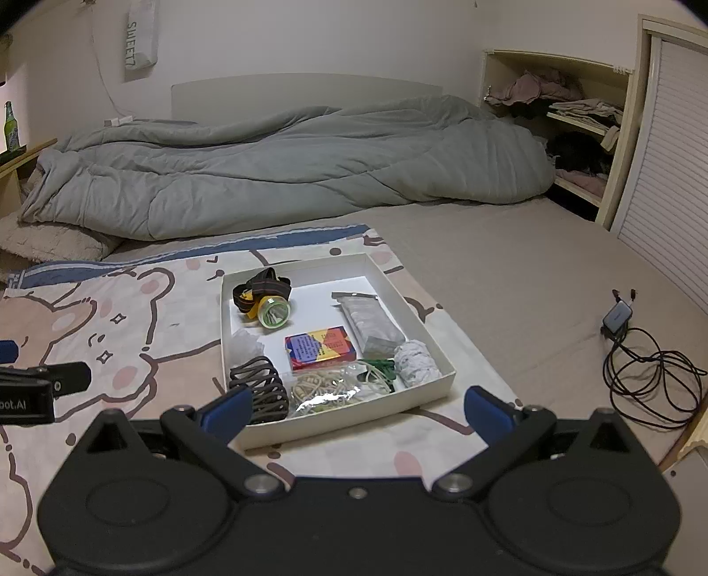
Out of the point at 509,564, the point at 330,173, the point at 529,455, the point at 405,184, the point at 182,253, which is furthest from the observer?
the point at 405,184

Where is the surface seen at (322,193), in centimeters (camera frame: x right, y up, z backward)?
(-10.3, 31.0, -85.5)

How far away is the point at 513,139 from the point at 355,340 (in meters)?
1.064

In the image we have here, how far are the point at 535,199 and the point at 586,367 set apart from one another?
88.1cm

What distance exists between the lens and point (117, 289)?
54.3cm

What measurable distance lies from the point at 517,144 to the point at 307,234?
0.893 meters

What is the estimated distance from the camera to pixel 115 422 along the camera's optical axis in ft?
0.219

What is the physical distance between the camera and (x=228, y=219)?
0.773 meters

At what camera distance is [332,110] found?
1.099 meters

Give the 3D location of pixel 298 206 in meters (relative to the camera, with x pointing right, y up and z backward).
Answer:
(-0.164, 0.267, -0.831)

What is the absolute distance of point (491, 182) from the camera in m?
1.000

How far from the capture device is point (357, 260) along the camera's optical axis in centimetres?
62.3

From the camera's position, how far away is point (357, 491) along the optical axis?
2.14 inches

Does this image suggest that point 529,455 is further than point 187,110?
No

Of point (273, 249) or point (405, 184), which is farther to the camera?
point (405, 184)

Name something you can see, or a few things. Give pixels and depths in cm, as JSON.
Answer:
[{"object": "bear-print sheet", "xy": [132, 328], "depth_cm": 48.2}, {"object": "white tray", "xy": [336, 420], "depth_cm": 35.5}, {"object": "bed", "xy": [508, 275], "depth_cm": 69.1}, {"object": "rumpled grey quilt", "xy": [283, 173], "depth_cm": 82.3}]

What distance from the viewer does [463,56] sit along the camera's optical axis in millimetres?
1188

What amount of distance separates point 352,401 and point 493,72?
168.2cm
